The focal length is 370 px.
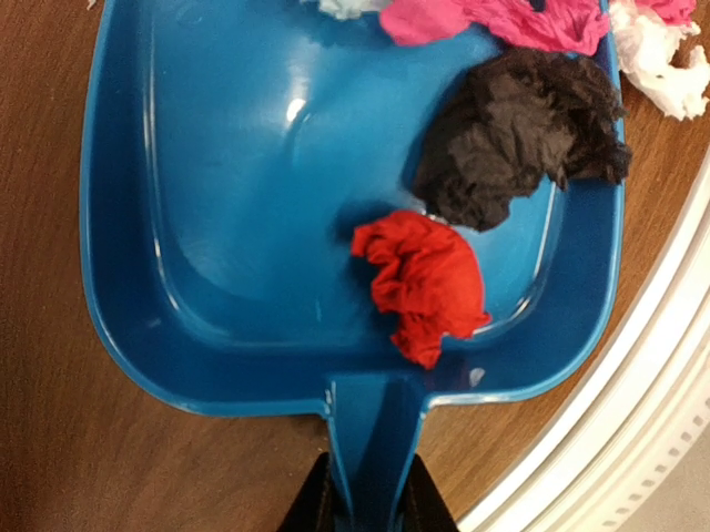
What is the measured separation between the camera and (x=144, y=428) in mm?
102

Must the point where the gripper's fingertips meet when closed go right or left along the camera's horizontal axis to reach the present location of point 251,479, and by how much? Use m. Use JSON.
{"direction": "left", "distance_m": 0.040}

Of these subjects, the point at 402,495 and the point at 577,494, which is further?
the point at 577,494

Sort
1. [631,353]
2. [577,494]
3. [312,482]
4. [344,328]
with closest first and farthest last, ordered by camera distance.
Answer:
[312,482] < [344,328] < [631,353] < [577,494]

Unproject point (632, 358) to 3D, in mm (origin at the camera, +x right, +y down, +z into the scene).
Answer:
(106, 32, 118)

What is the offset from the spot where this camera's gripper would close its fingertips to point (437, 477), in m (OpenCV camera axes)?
(0.026, 0.020, 0.029)

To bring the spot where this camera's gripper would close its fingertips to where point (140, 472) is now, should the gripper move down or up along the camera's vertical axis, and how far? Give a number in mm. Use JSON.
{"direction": "down", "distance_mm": 19}

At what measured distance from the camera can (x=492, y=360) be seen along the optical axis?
0.087m

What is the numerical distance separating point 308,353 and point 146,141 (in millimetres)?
65

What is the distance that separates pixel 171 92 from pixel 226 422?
0.309ft

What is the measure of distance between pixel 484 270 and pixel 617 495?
16.6cm

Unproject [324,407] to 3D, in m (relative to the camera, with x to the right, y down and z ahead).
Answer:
(-0.008, 0.025, 0.068)

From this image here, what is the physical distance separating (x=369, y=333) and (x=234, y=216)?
0.140 feet

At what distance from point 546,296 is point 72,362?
0.144m

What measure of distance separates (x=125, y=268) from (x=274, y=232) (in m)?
0.035

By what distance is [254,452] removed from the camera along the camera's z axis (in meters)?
0.109

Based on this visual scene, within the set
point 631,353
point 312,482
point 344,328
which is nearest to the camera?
point 312,482

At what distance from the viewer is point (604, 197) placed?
7.7 centimetres

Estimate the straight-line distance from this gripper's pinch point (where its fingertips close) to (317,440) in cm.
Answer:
2.3

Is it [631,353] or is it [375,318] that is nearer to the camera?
[375,318]

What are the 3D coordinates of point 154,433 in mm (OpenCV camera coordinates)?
(-69, 52, 103)

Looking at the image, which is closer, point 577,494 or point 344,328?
point 344,328

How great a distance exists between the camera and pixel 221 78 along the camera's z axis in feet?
0.244

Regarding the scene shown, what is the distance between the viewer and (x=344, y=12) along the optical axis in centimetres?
7.1

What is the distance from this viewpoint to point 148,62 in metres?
0.069

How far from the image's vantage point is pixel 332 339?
0.090 meters

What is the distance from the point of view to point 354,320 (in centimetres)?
9.0
